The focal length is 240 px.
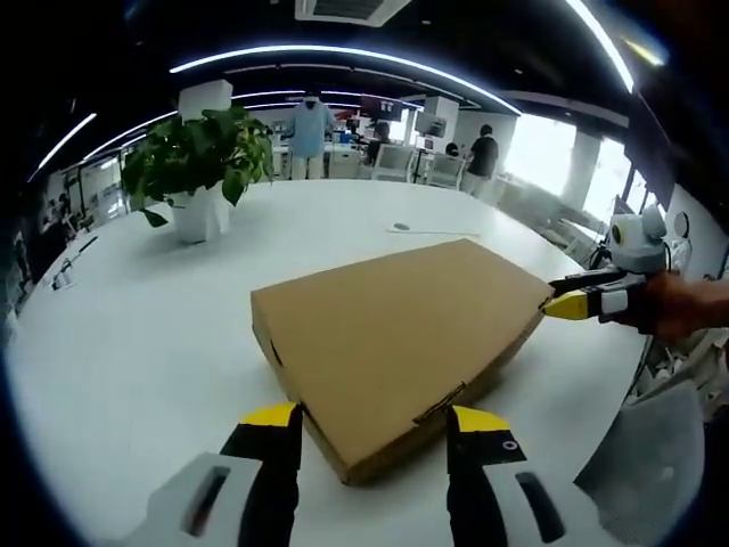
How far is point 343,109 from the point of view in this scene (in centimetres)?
489.5

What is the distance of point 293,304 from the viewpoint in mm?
159

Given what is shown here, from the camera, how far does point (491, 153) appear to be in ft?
8.727

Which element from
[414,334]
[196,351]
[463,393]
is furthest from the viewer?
[196,351]

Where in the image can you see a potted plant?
(196, 171)

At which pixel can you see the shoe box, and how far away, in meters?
(398, 342), 0.143 meters

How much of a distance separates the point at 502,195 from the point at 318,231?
4.734 metres

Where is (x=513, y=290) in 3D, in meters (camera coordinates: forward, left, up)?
(0.214, -0.139, 0.008)

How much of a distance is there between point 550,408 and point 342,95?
6.936m

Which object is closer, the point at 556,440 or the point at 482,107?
the point at 556,440

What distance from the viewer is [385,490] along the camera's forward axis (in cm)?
15.0

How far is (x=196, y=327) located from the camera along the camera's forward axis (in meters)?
0.249

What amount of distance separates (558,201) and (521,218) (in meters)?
0.866

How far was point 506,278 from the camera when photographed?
9.02 inches

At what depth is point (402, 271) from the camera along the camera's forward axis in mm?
208

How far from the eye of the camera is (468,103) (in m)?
4.007

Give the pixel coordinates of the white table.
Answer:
[148,353]

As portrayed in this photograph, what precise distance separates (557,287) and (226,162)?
0.582m

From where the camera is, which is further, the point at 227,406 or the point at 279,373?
the point at 227,406

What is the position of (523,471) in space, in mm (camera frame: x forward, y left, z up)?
(50, -47, -55)
